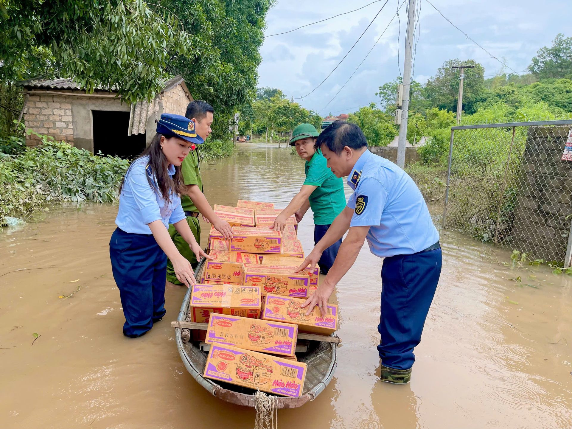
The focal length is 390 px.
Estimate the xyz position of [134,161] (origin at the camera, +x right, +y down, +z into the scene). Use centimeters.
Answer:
(-115, -40, 296)

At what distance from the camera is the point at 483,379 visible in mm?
3123

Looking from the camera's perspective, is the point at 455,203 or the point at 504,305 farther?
the point at 455,203

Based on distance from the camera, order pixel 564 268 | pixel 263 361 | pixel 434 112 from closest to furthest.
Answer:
1. pixel 263 361
2. pixel 564 268
3. pixel 434 112

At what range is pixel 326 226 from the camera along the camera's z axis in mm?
4594

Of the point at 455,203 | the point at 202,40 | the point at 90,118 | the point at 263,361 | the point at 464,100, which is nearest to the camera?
the point at 263,361

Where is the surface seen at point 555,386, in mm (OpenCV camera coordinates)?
(2087, 1334, 3037)

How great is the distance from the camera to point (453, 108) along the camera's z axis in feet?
129

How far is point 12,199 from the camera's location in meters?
6.68

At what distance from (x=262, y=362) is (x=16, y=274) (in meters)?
3.82

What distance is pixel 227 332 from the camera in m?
2.48

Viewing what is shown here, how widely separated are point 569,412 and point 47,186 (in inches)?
360

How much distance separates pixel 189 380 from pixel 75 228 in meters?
4.81

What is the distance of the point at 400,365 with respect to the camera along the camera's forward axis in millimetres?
2830

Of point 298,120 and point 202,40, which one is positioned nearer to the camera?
point 202,40

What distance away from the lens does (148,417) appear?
249cm

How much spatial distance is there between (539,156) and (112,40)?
684 centimetres

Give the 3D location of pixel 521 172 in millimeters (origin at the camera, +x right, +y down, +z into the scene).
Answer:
(3842, -692, 6383)

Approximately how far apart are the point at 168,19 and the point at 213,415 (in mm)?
6306

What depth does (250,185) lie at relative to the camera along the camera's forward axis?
1316 cm

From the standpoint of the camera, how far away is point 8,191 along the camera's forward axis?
675cm

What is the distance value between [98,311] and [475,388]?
343cm
